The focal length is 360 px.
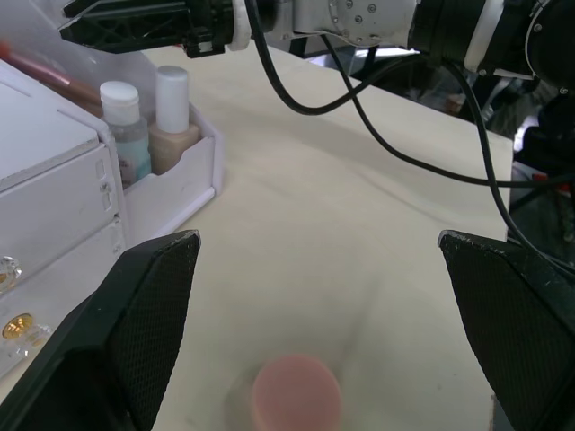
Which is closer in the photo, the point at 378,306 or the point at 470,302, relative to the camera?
the point at 470,302

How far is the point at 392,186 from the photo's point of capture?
0.416 meters

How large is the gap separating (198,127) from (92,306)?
0.258 meters

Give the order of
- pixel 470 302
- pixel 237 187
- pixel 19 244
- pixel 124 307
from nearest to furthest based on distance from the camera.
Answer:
pixel 124 307, pixel 470 302, pixel 19 244, pixel 237 187

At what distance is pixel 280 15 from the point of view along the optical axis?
10.26 inches

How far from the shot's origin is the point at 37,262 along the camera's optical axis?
176 millimetres

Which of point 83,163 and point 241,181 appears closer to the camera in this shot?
point 83,163

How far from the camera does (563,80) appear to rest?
22.3 cm

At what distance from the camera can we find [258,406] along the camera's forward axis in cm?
20.8

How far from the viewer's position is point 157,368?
70 millimetres

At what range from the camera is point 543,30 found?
0.220m

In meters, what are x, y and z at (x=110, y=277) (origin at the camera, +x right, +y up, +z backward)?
(-0.034, -0.012, -0.068)

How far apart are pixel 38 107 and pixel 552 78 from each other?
1.037 feet

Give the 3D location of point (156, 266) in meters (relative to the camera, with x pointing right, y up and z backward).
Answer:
(-0.026, -0.011, -0.071)

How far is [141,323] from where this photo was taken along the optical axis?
0.064 metres

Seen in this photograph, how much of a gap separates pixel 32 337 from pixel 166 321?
0.570 ft

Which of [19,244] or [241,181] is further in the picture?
[241,181]

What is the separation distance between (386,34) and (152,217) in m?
0.217

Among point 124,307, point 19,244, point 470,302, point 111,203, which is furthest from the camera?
point 111,203

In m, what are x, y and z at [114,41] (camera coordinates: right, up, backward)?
(-0.102, 0.102, -0.207)

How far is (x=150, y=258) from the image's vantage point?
7.3 centimetres

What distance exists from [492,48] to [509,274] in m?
0.231

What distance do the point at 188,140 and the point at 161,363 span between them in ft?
0.796
